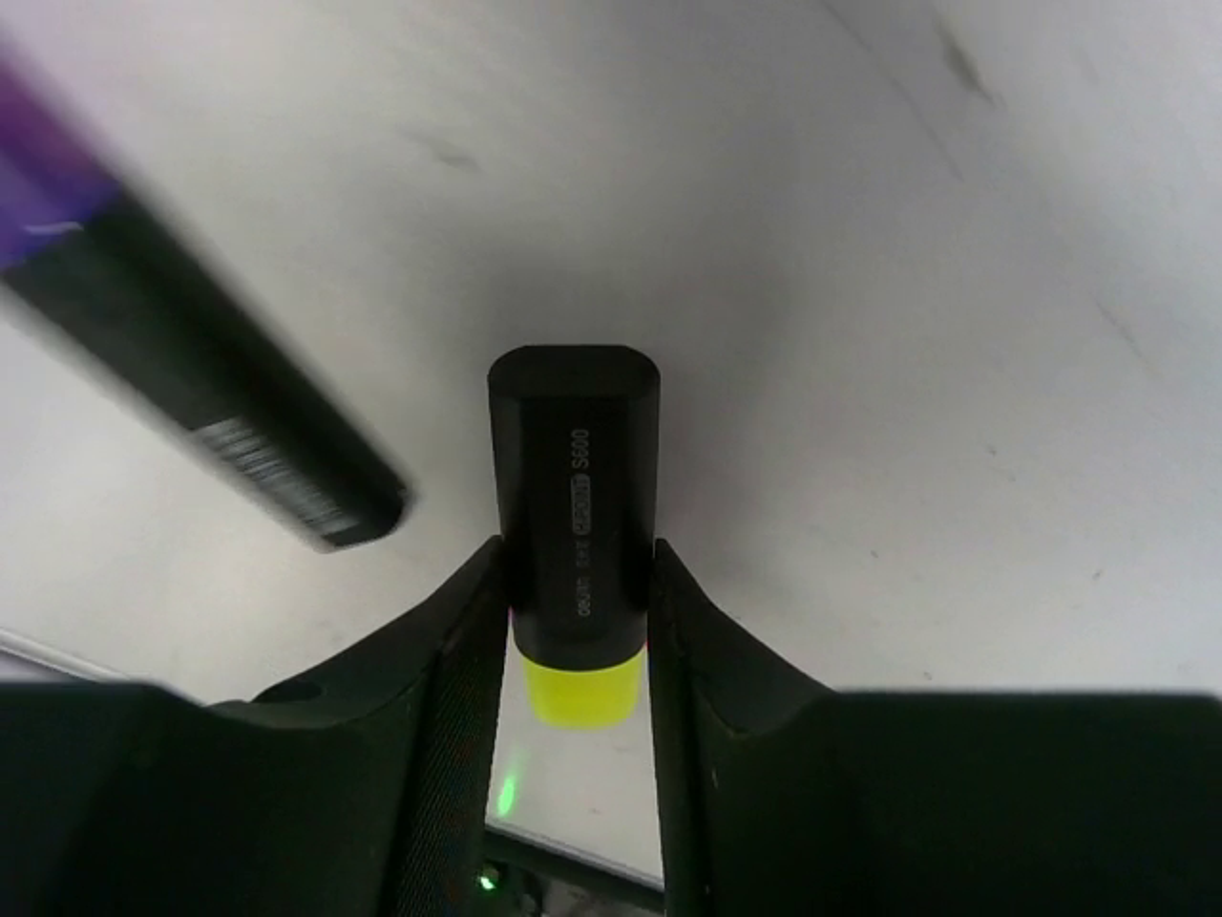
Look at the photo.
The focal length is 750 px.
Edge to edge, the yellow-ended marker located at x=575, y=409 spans 1.0 inches.
